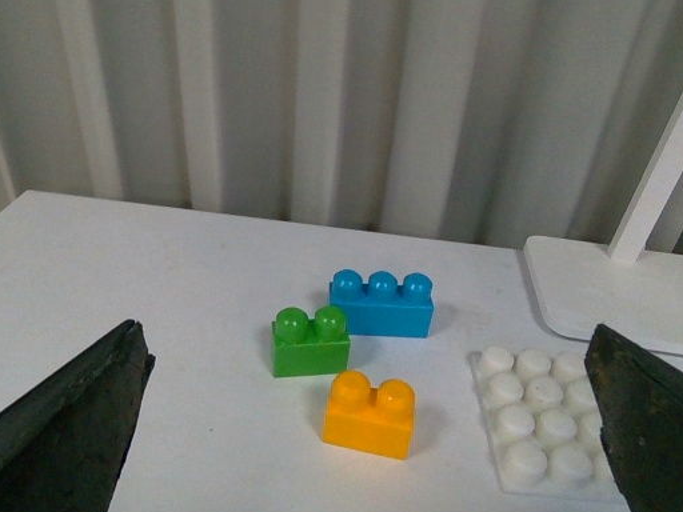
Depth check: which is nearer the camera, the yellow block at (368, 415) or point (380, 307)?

the yellow block at (368, 415)

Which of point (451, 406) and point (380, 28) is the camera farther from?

point (380, 28)

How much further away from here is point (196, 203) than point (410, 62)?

11.8 cm

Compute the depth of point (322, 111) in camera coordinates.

62.2 cm

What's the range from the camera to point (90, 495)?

7.9 cm

